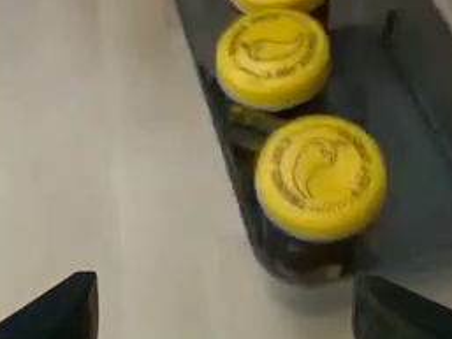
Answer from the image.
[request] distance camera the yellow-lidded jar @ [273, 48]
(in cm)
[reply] ~24.8cm
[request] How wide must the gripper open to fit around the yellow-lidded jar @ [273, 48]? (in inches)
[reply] ~1.9in
